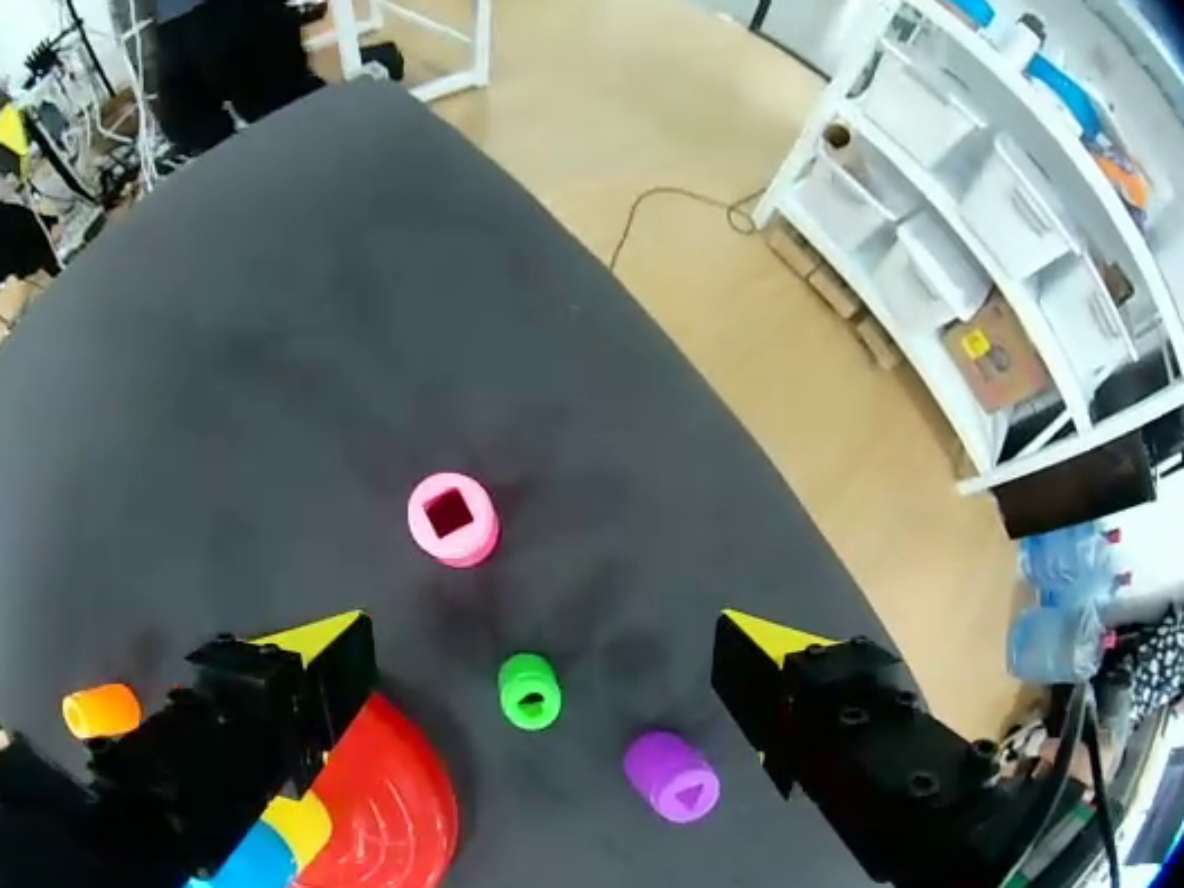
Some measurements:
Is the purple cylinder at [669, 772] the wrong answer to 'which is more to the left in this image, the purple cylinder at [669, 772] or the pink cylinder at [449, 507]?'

yes

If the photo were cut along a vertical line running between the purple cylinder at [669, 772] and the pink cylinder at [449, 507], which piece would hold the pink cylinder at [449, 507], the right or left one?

left

